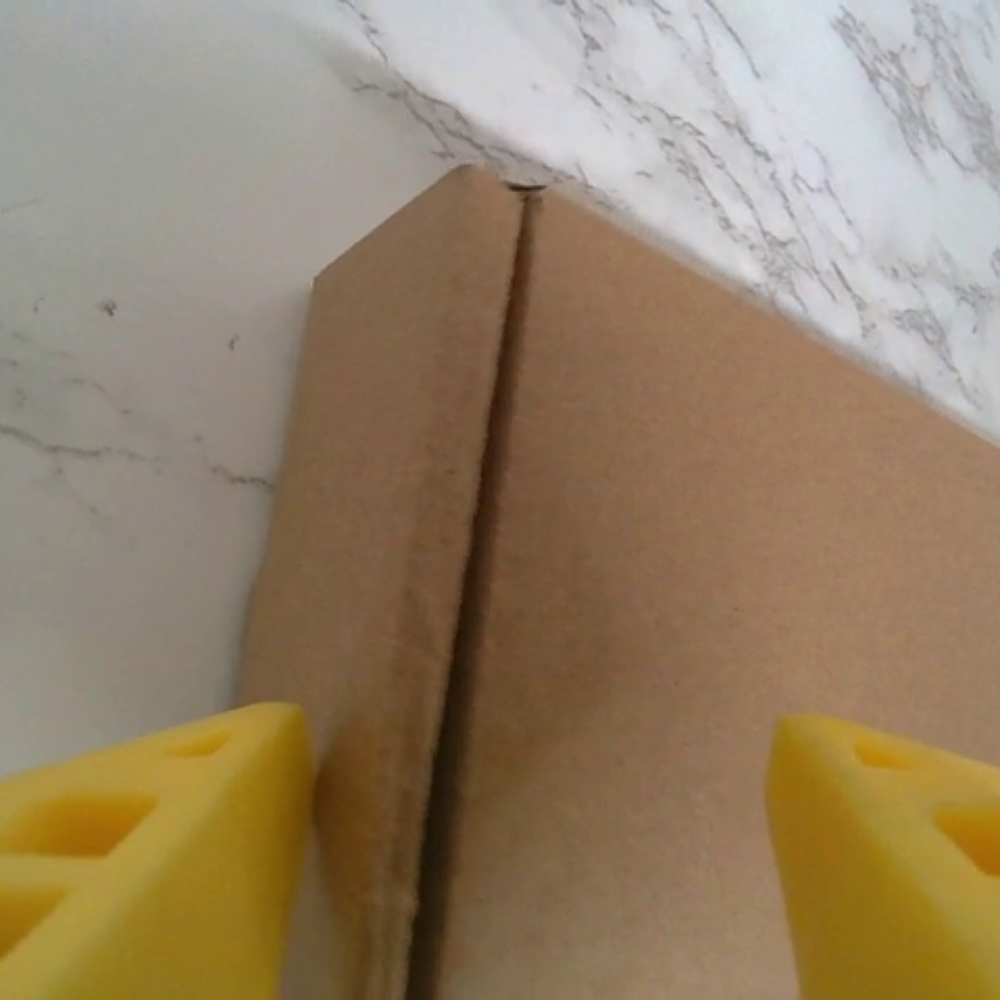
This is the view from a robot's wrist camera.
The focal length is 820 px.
Query: Still short of the plain brown cardboard paper box at x=655, y=526 after the jaws advance 6 cm straight ahead? Answer yes or no.
Result: no
Query: To center the gripper on the plain brown cardboard paper box at x=655, y=526, go left or right?
Result: right
Query: Work out whether, in its camera frame, the gripper shifts up or down to point straight at the plain brown cardboard paper box at x=655, y=526.
Result: up
